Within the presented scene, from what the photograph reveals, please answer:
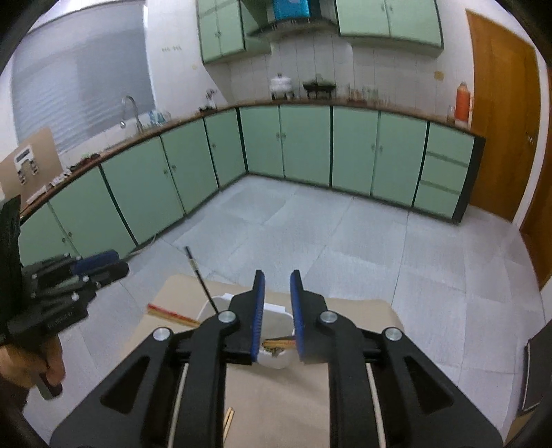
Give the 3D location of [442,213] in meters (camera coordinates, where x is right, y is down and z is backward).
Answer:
(1.326, -0.098, -1.324)

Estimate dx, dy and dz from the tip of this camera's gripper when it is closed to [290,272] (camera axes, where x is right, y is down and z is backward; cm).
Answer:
(7.2, 22.5, -104.4)

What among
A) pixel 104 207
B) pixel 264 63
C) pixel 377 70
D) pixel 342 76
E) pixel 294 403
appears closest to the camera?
pixel 294 403

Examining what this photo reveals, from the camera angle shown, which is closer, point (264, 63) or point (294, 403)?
point (294, 403)

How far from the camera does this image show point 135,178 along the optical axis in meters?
1.20

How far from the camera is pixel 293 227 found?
149.3 cm

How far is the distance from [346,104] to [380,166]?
0.54 m

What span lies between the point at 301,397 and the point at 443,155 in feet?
5.29

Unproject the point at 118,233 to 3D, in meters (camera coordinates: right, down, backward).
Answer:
(-1.131, 0.054, -1.202)

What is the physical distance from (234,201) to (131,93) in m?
1.48

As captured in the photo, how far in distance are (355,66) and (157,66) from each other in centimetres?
191.5

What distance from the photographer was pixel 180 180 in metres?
1.53

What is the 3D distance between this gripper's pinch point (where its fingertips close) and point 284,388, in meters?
0.31

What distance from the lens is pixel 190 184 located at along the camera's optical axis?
1.64 m

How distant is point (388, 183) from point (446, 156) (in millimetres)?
543

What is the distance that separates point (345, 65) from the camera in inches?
59.10

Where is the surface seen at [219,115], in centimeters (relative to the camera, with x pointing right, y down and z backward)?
(-52.4, -100.5, -168.4)

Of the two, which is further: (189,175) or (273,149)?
(273,149)

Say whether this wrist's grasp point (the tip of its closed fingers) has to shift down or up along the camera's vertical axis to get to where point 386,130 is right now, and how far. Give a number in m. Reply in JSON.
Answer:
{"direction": "up", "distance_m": 0.722}

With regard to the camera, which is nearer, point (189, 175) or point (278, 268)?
point (278, 268)

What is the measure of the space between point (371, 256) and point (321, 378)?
1025mm

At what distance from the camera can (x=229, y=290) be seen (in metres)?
0.49

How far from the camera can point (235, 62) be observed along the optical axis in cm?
202.0

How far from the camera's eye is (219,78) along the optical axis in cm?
207.0

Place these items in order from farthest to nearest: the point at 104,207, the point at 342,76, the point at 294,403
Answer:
1. the point at 342,76
2. the point at 104,207
3. the point at 294,403

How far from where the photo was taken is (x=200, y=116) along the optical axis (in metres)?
1.52

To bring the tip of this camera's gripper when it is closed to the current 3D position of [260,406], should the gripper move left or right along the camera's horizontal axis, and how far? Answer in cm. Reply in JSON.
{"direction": "left", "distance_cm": 3.0}
